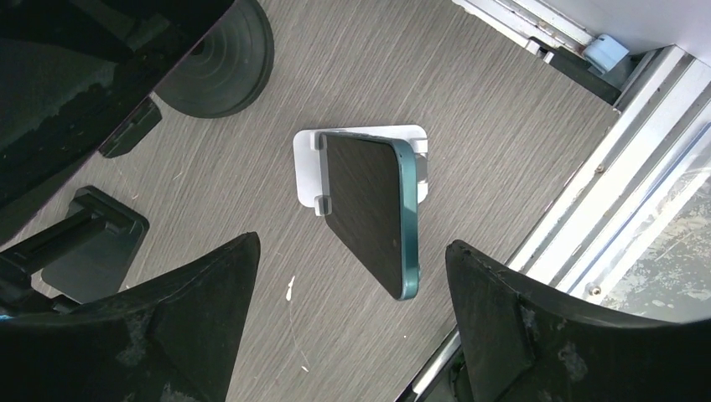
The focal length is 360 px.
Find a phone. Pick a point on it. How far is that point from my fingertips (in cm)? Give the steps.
Where the fingertips would meet: at (350, 243), depth ≈ 14.9 cm
Phone: at (369, 163), depth ≈ 17.4 cm
Forward = object depth - fingertip depth = 17.4 - 14.9 = 2.5 cm
Right of the fingertips ≈ 0.9 cm
Down from the fingertips ≈ -3.5 cm
Total distance = √(forward² + right² + down²) = √(2.5² + 0.9² + (-3.5)²) = 4.4 cm
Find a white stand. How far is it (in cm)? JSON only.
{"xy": [307, 176], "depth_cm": 30.8}
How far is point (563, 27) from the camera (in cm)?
30.7
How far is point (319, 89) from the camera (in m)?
0.30
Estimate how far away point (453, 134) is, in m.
0.30
